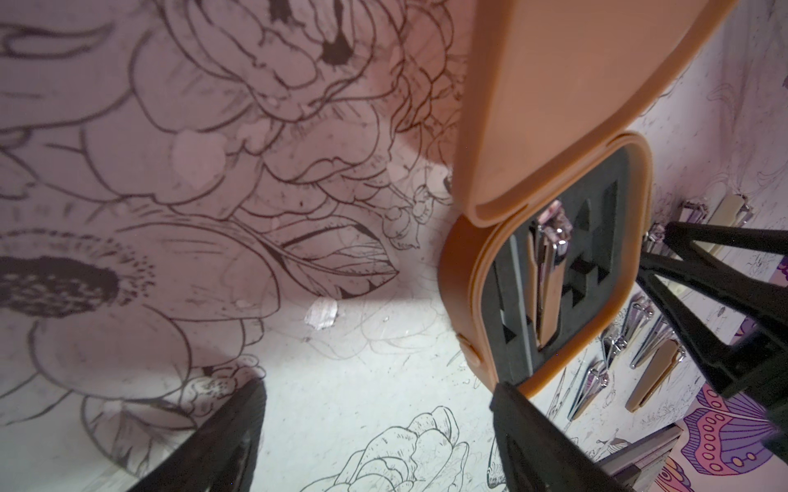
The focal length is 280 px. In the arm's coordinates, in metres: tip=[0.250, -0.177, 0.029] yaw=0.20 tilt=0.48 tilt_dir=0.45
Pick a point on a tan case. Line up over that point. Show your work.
Tan case: at (461, 283)
Where the gripper would land: (358, 359)
Error right in the picture ≈ 0.034 m
Error up in the picture ≈ 0.032 m
Picture right, in the arm's axes = (cos(yaw), sin(yaw)) = (cos(0.20), sin(0.20)) = (0.980, 0.199)
Picture up, in the arm's axes = (-sin(yaw), cos(yaw)) = (-0.199, 0.980)
Move = error right * picture right + error up * picture up = 0.034 * (0.980, 0.199) + 0.032 * (-0.199, 0.980) = (0.027, 0.038) m
New position = tip + move = (0.250, -0.177) + (0.027, 0.038) = (0.277, -0.139) m
Distance to move = sqrt(0.027^2 + 0.038^2) = 0.047 m
Lined up before the move (within 0.02 m)? 0.047 >= 0.02, so no
